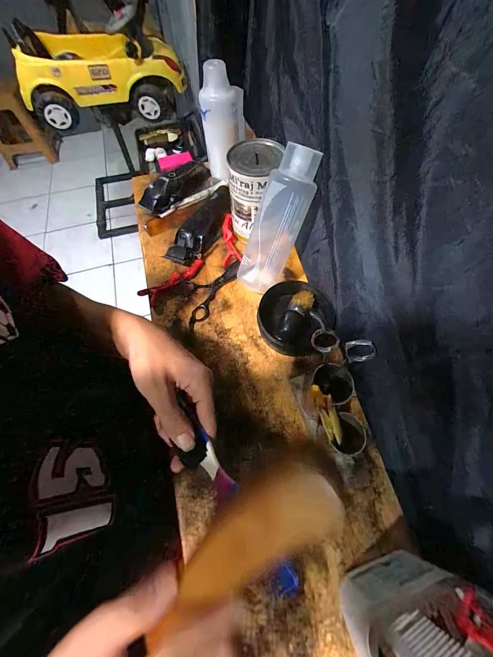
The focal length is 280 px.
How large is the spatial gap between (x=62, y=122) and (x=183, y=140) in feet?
1.80

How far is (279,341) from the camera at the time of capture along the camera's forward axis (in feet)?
1.17

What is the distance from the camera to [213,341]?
398 mm

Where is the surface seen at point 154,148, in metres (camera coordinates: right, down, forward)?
(-0.386, -0.765, 1.053)

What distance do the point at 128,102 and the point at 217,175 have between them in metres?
1.14

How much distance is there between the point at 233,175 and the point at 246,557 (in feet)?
1.25

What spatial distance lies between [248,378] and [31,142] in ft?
8.45

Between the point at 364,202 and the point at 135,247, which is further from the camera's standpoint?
the point at 135,247

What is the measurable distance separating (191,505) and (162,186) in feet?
1.58

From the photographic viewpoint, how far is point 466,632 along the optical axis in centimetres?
21.3

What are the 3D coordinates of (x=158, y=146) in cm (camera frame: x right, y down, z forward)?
(-37.4, -78.1, 106.0)

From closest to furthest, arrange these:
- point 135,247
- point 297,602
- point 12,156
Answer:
point 297,602, point 135,247, point 12,156

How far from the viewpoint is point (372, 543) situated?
31.0 cm

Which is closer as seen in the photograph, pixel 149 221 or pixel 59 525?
pixel 59 525

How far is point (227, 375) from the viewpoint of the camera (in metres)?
0.38

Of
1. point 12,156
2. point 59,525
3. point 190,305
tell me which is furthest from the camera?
point 12,156

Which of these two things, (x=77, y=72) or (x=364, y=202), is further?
(x=77, y=72)

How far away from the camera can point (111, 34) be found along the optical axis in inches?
41.90

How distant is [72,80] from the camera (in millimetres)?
1007

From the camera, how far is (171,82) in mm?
1116

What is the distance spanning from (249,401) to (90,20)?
2.59 metres

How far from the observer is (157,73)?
1.08 m

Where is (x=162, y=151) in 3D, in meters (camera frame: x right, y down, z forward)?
(-0.349, -0.743, 1.038)
